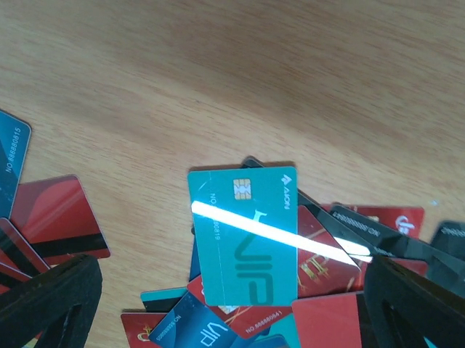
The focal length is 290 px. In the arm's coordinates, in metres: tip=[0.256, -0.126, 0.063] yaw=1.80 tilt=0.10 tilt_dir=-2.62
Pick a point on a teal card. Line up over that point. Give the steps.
Teal card: pixel (244, 208)
Where the gripper would land: (236, 201)
Error right in the image ≈ 0.004 m
Error up in the image ≈ -0.004 m
Image right, in the arm's axes = (cos(yaw), sin(yaw)) = (cos(1.80), sin(1.80)) = (-0.227, 0.974)
Image up, in the arm's axes = (-sin(yaw), cos(yaw)) = (-0.974, -0.227)
Move = error right × image right + error up × image up = 0.004 × (-0.227, 0.974) + (-0.004) × (-0.974, -0.227) = (0.003, 0.005) m
Goal = tip + move = (0.256, -0.126) + (0.003, 0.005) = (0.259, -0.121) m
Length of the move = √(0.003² + 0.005²) = 0.006 m
Lined up already (within 0.02 m)? 0.006 < 0.02, so yes
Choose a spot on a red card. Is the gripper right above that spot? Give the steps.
Red card: pixel (52, 213)
Where the gripper would land: (236, 201)
Error right in the image ≈ -0.104 m
Error up in the image ≈ -0.013 m
Image right, in the arm's axes = (cos(yaw), sin(yaw)) = (cos(1.80), sin(1.80)) = (-0.227, 0.974)
Image up, in the arm's axes = (-sin(yaw), cos(yaw)) = (-0.974, -0.227)
Move = error right × image right + error up × image up = -0.104 × (-0.227, 0.974) + (-0.013) × (-0.974, -0.227) = (0.036, -0.098) m
Goal = tip + move = (0.256, -0.126) + (0.036, -0.098) = (0.292, -0.224) m
Length of the move = √(0.036² + (-0.098)²) = 0.104 m
Lined up (within 0.02 m)? 0.104 ≥ 0.02, so no
